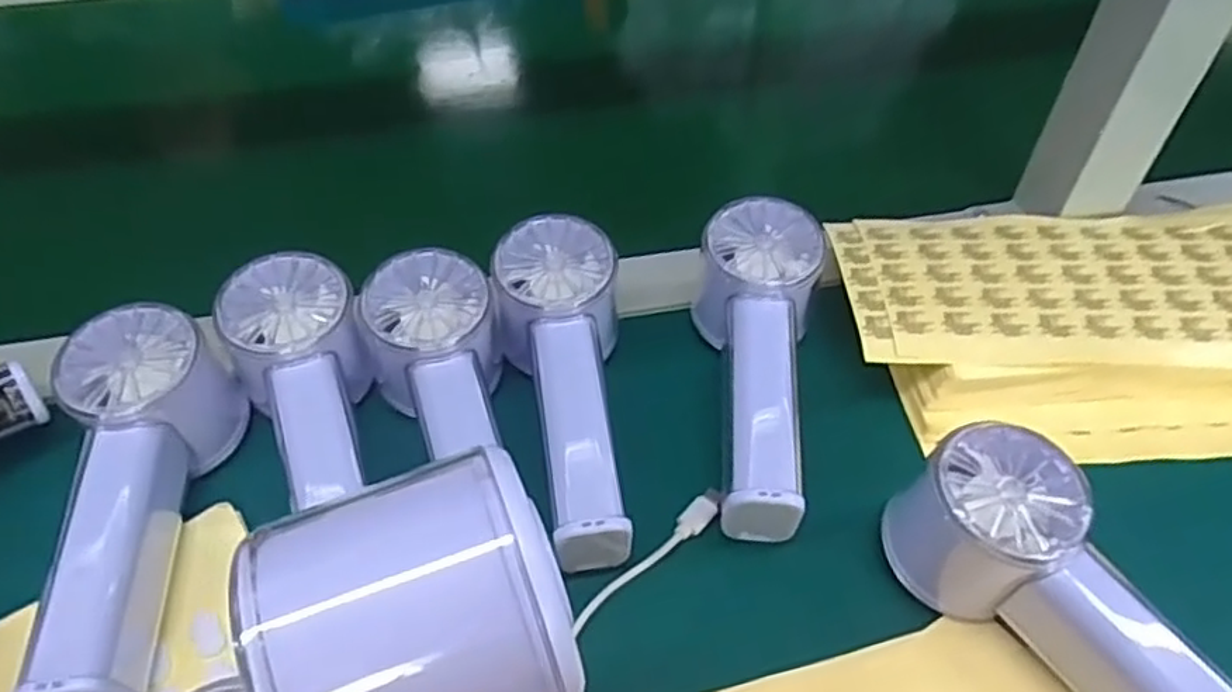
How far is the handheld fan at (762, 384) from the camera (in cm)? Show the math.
Endpoints: (764, 195), (736, 540)
True span ≈ 15.3 cm
Apparent span = √((764 - 736)² + (540 - 195)²) = 346 px
Focal length ≈ 820 px
Depth = focal length × true span / apparent span = 820 × 15.3 / 346 = 36.3 cm
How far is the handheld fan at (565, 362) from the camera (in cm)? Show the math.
Endpoints: (551, 215), (571, 573)
True span ≈ 15.4 cm
Apparent span = √((571 - 551)² + (573 - 215)²) = 359 px
Depth = focal length × true span / apparent span = 820 × 15.4 / 359 = 35.2 cm
